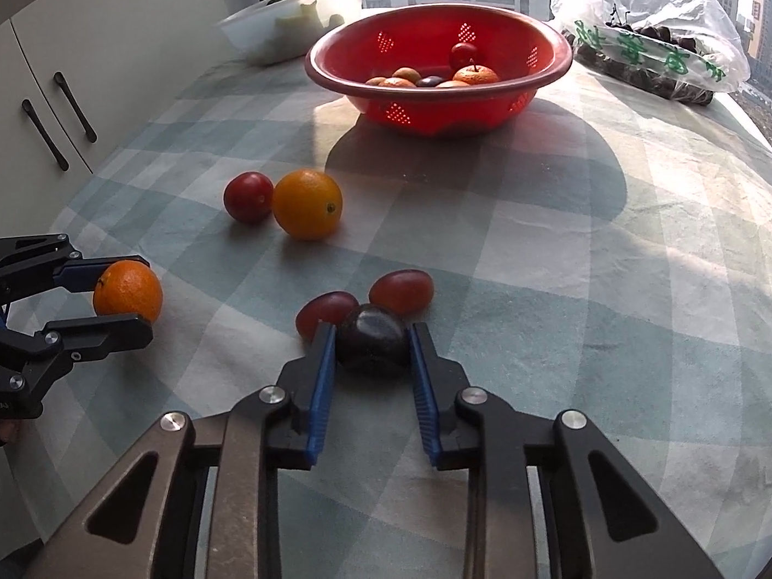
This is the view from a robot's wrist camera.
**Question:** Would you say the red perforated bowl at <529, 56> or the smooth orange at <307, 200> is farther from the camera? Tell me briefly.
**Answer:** The more distant is the red perforated bowl.

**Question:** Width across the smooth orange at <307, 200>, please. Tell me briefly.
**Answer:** Probably around 36 mm.

